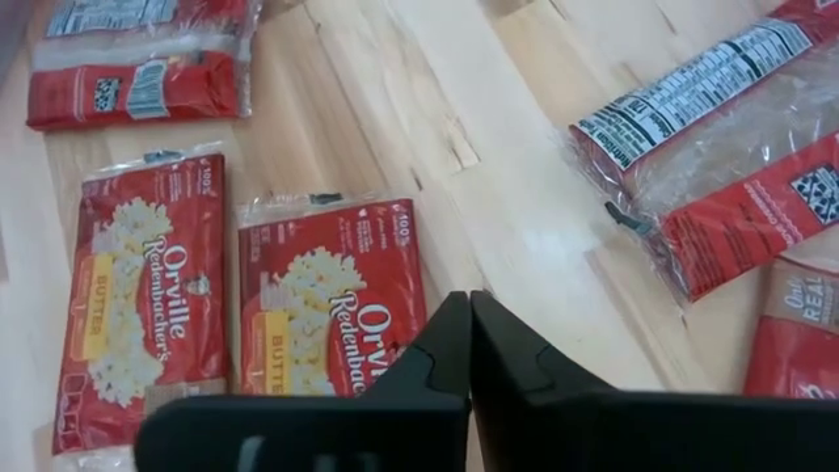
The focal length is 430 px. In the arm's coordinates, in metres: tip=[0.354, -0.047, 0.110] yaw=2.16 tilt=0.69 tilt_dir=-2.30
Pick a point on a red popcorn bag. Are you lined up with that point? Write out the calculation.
Red popcorn bag: pixel (144, 359)
Going straight down, the gripper lands at: (490, 340)
Offset right in the image: about -0.186 m
Offset up in the image: about -0.009 m
Image right, in the arm's axes = (cos(yaw), sin(yaw)) = (cos(2.16), sin(2.16)) = (-0.556, 0.831)
Image up, in the arm's axes = (-sin(yaw), cos(yaw)) = (-0.831, -0.556)
Move = offset right * image right + offset up * image up = -0.186 * (-0.556, 0.831) + (-0.009) * (-0.831, -0.556) = (0.111, -0.150) m
New position = tip + move = (0.354, -0.047) + (0.111, -0.150) = (0.465, -0.197) m
Distance to move = sqrt(0.111^2 + (-0.150)^2) = 0.187 m
Lined up (within 0.02 m)? 0.187 >= 0.02, so no
